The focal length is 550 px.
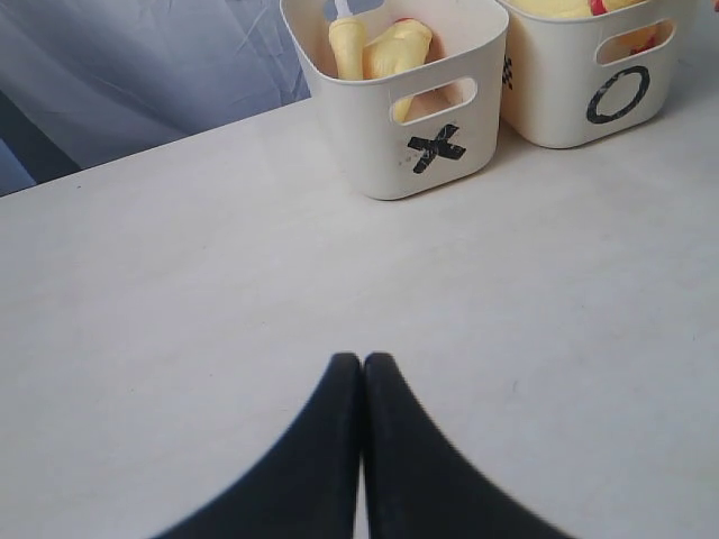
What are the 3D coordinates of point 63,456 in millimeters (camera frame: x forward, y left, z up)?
(423, 223, -161)

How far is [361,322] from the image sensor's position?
1.504 ft

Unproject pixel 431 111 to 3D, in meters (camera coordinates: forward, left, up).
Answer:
(0.567, -0.075, 0.136)

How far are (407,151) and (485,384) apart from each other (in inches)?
8.43

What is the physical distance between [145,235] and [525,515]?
57.9 cm

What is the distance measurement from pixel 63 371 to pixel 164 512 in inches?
6.85

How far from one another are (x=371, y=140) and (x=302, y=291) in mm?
147

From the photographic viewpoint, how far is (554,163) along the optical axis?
1.810ft

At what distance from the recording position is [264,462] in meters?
0.076

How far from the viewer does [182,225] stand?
58.7cm

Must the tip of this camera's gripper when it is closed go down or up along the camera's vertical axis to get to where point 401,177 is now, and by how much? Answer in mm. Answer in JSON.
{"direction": "up", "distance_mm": 94}

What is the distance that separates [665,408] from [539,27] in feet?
1.037

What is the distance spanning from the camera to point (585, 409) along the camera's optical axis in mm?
377

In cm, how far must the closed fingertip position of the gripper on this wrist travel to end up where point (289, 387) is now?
32.3

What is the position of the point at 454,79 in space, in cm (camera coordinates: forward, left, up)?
(45.1, -7.8, 13.4)

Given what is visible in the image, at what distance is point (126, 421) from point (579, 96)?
0.476 metres

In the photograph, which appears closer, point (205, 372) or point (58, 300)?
point (205, 372)

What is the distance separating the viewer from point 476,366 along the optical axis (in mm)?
413

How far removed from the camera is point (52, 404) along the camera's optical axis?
1.502 ft

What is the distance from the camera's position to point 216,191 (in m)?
0.618

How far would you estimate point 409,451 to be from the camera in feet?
0.258

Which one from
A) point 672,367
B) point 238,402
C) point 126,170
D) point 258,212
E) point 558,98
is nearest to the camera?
point 672,367

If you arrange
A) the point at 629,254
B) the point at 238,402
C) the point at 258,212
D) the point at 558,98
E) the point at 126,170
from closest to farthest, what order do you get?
1. the point at 238,402
2. the point at 629,254
3. the point at 558,98
4. the point at 258,212
5. the point at 126,170

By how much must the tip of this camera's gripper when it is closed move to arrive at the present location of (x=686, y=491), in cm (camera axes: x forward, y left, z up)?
(21.3, -19.4, -11.5)

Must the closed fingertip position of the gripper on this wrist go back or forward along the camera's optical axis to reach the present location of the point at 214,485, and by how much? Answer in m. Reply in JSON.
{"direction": "forward", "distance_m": 0.267}

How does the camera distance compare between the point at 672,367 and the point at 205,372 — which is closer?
the point at 672,367

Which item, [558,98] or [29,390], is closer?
[29,390]
